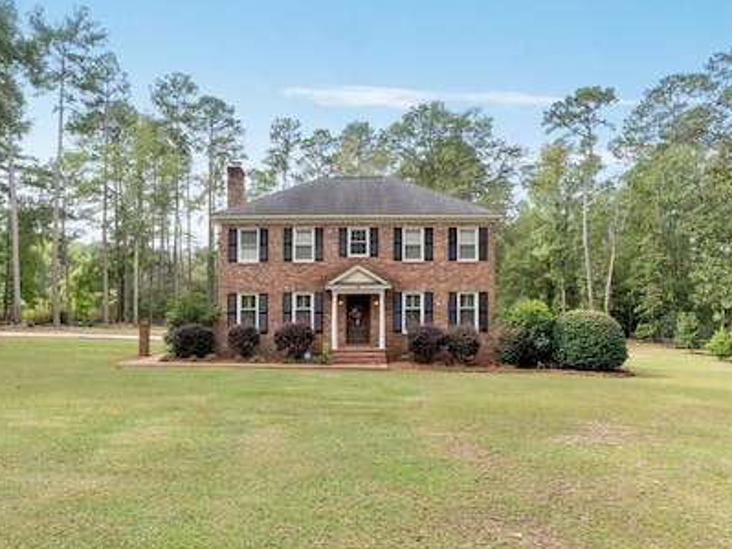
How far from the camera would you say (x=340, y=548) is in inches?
143

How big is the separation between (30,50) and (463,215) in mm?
13900

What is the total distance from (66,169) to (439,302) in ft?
106

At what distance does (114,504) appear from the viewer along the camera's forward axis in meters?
4.41

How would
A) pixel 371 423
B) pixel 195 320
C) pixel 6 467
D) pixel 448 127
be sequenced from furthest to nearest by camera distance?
pixel 448 127 > pixel 195 320 > pixel 371 423 > pixel 6 467

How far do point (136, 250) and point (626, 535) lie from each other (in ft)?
127

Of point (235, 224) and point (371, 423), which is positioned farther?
point (235, 224)

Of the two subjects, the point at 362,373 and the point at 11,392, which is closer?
the point at 11,392

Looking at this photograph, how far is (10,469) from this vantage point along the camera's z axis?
529 centimetres

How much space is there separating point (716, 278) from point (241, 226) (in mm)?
24186

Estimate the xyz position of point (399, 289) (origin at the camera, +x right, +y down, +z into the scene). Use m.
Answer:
(1.25, 0.59, 19.54)

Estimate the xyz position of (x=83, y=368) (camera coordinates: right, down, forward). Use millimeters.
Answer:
(-7776, 2611, 14385)

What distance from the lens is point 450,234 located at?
1958cm

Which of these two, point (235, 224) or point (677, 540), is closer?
point (677, 540)

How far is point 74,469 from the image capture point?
5.36 metres

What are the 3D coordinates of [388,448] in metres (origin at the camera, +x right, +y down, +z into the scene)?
(0.28, 2.18, 6.40)

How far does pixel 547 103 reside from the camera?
33.5 m

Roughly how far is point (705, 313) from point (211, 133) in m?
38.2

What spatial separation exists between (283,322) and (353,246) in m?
3.86

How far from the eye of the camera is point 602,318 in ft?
57.5

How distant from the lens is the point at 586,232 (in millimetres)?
34218

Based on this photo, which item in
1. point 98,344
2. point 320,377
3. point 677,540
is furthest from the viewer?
point 98,344

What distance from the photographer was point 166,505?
14.4 feet
